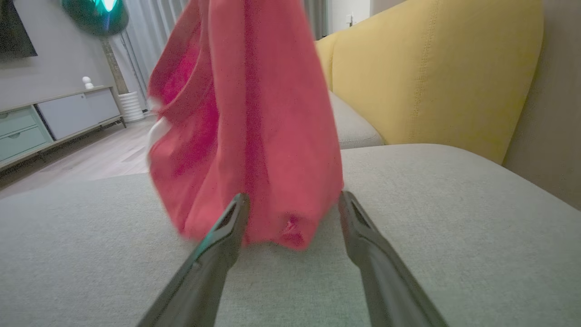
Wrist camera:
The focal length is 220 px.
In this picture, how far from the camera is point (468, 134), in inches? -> Approximately 21.9 in
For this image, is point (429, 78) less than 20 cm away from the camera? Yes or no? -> No
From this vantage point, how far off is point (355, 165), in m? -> Approximately 0.382 m
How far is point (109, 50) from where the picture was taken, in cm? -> Approximately 263.8 cm
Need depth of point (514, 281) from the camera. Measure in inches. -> Approximately 7.0 in
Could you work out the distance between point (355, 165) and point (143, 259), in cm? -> Approximately 32.5 cm
